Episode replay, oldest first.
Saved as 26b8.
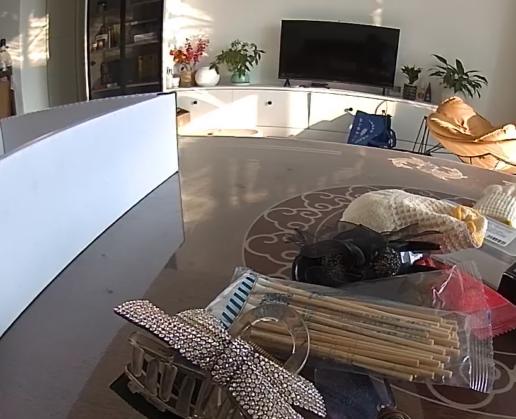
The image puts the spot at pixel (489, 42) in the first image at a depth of 94.6 inches.
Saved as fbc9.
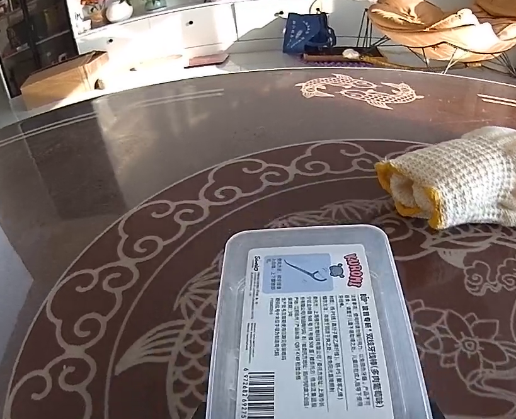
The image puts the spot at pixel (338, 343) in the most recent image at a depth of 3.9 inches.
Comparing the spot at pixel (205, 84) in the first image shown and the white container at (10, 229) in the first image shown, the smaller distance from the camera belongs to the white container at (10, 229) in the first image shown.
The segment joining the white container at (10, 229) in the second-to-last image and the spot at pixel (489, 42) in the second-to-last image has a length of 124.7 inches.
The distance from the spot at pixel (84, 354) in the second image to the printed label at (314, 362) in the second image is 4.1 inches.
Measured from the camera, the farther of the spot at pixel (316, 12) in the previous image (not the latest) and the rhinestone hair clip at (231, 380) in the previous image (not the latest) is the spot at pixel (316, 12) in the previous image (not the latest).
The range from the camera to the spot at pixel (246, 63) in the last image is 90.8 inches.
